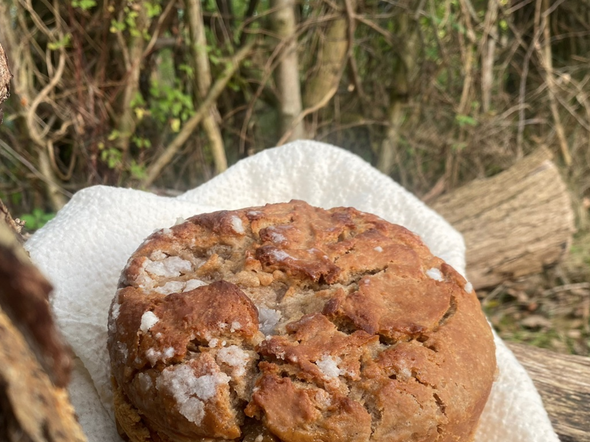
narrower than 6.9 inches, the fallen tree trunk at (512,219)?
Yes
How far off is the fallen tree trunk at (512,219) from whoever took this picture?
About 97.0 centimeters
